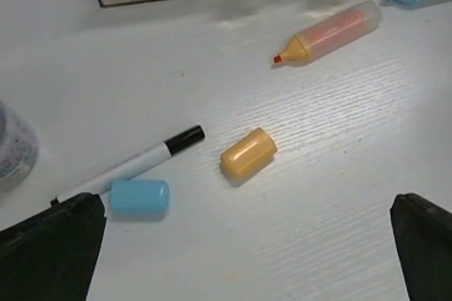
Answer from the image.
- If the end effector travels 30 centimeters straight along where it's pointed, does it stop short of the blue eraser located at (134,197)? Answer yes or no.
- no
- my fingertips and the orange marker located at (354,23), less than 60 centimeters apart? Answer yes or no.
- yes
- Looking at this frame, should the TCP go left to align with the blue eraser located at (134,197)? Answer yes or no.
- yes
